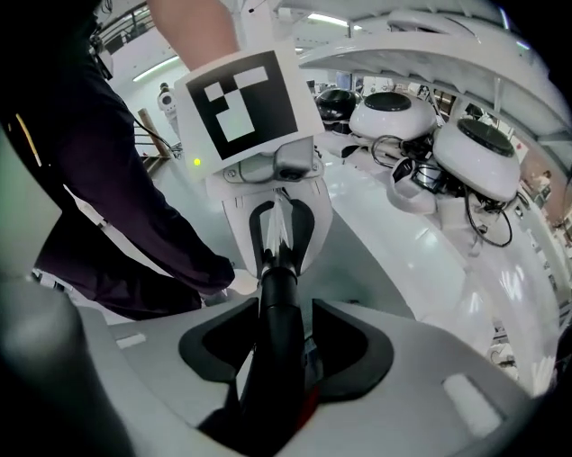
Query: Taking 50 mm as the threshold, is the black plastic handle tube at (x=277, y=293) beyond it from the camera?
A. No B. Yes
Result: B. Yes
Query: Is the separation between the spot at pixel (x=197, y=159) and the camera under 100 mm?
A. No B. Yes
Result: B. Yes
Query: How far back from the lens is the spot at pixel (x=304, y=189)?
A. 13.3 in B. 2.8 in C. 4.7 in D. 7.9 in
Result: C. 4.7 in
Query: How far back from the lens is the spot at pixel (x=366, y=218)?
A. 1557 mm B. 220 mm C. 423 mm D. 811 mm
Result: D. 811 mm
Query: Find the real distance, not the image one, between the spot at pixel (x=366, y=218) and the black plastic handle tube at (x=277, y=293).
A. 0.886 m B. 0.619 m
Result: A. 0.886 m
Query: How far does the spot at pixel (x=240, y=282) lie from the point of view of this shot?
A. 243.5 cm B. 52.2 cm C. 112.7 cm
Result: B. 52.2 cm
